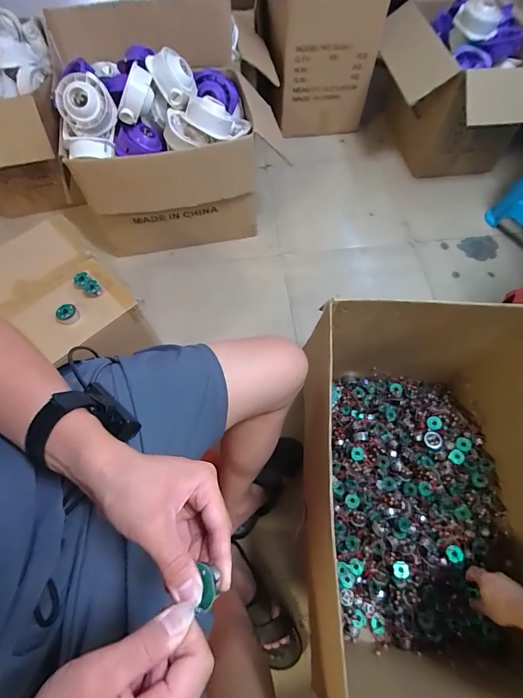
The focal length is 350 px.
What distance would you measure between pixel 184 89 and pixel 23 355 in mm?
973

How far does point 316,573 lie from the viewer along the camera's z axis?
56.6 centimetres

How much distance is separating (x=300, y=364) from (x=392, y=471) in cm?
47.6

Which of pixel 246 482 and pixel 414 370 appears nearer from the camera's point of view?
pixel 246 482

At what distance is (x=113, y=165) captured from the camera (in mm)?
967

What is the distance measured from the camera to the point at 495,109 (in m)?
1.166

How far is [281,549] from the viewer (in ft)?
2.958

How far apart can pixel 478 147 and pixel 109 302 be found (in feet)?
5.106

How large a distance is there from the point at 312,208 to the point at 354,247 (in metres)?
0.250

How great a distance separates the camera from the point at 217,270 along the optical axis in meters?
1.274

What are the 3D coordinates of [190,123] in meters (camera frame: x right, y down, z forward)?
(-0.199, -0.639, 0.969)

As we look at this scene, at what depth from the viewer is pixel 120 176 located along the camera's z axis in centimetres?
99.3

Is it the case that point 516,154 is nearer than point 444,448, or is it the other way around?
point 444,448

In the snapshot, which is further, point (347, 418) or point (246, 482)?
point (347, 418)

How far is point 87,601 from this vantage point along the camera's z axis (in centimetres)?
36.0

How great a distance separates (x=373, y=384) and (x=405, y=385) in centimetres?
8.9

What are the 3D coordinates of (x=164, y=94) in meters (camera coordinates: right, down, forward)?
(-0.270, -0.710, 0.956)

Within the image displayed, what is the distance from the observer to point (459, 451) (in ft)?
2.752

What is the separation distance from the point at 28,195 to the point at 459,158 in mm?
1752

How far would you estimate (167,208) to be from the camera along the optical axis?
107.6 cm

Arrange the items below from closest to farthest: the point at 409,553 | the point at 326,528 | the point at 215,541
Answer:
the point at 215,541
the point at 326,528
the point at 409,553

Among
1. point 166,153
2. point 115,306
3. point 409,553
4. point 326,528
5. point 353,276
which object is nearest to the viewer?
point 326,528

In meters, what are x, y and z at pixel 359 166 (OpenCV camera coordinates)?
(0.424, -0.790, 1.484)
